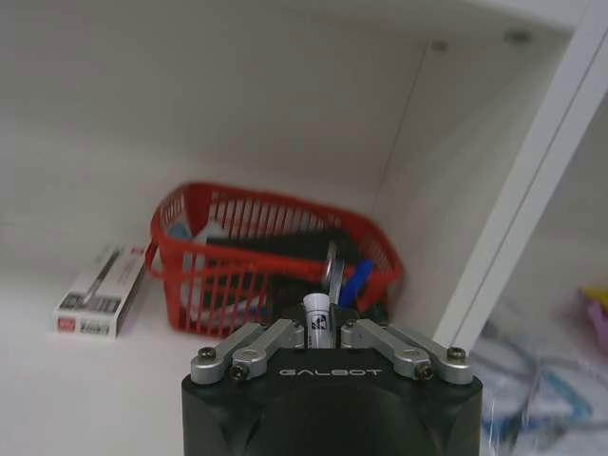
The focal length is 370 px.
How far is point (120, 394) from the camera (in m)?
0.30
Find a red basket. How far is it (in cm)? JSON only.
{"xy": [218, 296], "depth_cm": 34.8}
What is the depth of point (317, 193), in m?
0.50
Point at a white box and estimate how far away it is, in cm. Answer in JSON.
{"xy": [93, 308], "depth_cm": 35.1}
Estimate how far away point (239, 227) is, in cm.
49.1
